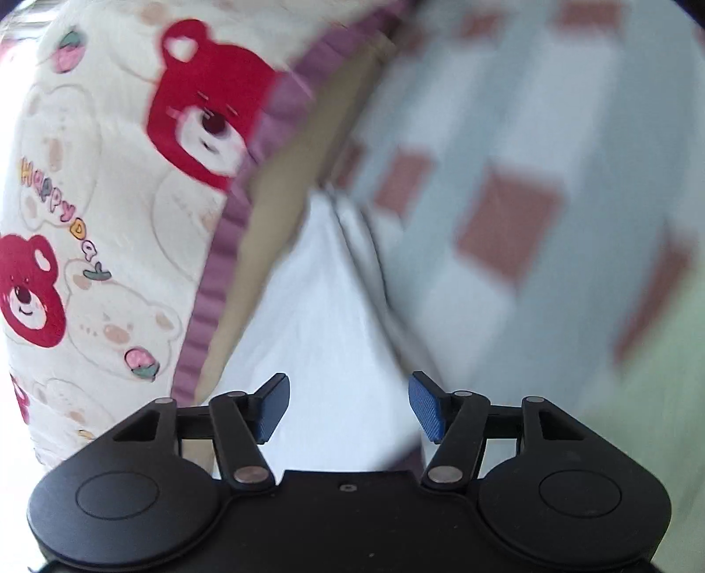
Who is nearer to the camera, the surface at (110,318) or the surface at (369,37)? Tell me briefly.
Should be the surface at (369,37).

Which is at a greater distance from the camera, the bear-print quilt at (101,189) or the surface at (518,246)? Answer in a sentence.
That would be the bear-print quilt at (101,189).

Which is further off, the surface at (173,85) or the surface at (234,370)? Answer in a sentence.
That's the surface at (234,370).

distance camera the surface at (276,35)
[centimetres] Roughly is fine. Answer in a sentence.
The depth is 28cm.

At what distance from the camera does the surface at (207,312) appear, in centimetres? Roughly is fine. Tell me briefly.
Close to 49cm.

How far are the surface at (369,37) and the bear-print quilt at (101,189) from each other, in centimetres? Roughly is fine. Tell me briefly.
Just about 46cm.

